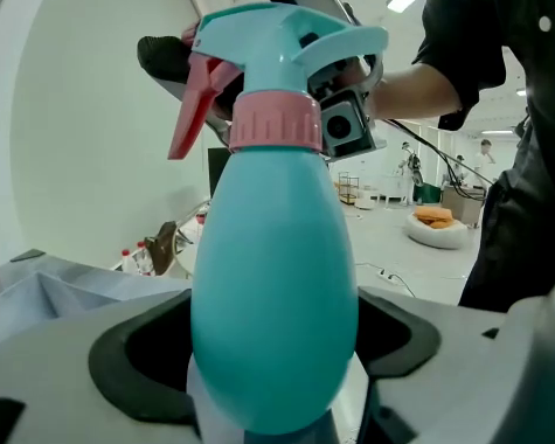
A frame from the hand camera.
Between the pink collar at (276, 123) and the spot at pixel (341, 168), the one that lies farther from the camera is the spot at pixel (341, 168).
Between the spot at pixel (129, 85) and the teal spray bottle at (273, 303), the one that lies farther from the camera is the spot at pixel (129, 85).
Between the spot at pixel (266, 230) and the spot at pixel (146, 214), the one that lies farther from the camera is the spot at pixel (146, 214).
Between the spot at pixel (370, 222) and the spot at pixel (418, 243), the one that lies farther from the camera is the spot at pixel (370, 222).
The camera depth at the spot at pixel (180, 170) is 132.5 cm.
A straight line from the pink collar at (276, 123) to the teal spray bottle at (273, 303) would be 6.9 cm long.
